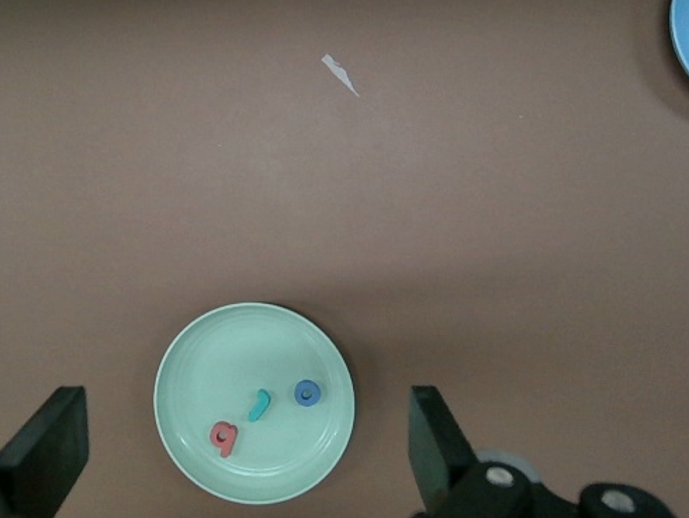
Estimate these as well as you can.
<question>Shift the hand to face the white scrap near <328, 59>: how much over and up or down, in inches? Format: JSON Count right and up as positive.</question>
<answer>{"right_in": 2.1, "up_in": 6.3}</answer>
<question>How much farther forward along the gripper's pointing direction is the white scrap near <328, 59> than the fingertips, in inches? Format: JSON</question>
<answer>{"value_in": 15.9}</answer>
